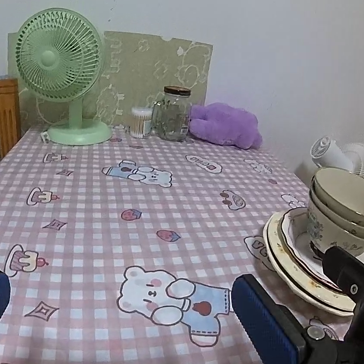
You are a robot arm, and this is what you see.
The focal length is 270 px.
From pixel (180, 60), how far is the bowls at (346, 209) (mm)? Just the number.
624
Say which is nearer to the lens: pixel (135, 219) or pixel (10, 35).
pixel (135, 219)
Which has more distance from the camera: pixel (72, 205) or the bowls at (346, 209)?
pixel (72, 205)
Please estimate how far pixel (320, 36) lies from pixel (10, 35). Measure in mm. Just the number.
1021
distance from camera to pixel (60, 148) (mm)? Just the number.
562
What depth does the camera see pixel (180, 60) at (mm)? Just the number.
725
